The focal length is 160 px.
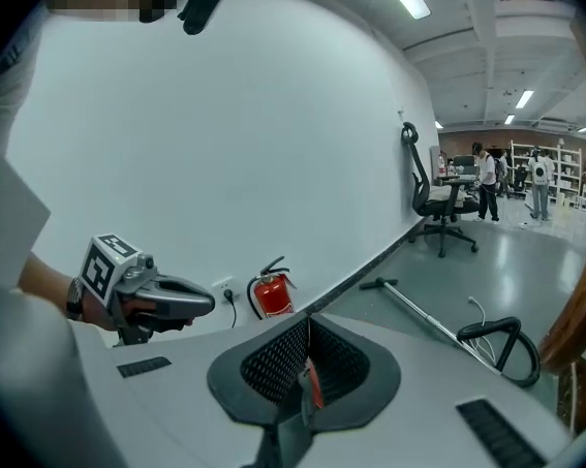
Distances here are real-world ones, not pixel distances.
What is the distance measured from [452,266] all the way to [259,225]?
135.7 centimetres

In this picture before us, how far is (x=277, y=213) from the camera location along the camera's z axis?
660mm

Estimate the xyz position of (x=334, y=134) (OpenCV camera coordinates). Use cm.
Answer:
(21.1, -53.5, 73.3)

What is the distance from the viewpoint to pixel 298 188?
2.253ft

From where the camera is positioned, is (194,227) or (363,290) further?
(363,290)

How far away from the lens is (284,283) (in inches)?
23.65

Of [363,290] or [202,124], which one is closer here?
[202,124]

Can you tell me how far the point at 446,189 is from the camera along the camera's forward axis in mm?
895

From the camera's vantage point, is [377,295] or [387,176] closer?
[377,295]

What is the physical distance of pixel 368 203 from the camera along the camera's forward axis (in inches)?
37.45

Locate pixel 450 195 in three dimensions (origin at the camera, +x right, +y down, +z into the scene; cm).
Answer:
(114.9, -29.1, 79.9)

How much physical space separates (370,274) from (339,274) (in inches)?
12.79

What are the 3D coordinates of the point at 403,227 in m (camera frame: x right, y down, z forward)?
(1.071, -0.062, 1.292)

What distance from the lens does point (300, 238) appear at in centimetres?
73.4

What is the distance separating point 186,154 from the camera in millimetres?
453

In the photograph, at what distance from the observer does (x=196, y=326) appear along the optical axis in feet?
1.784

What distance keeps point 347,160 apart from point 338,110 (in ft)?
0.988

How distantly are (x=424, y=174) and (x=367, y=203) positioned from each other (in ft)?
2.022

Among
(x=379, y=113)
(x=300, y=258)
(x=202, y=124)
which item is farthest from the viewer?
(x=379, y=113)

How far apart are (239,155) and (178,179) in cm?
23.1

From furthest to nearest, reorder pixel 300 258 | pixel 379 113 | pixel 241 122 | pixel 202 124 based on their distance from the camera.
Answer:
pixel 379 113 > pixel 300 258 > pixel 241 122 > pixel 202 124

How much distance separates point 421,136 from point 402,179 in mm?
926

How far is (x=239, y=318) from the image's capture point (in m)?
0.631
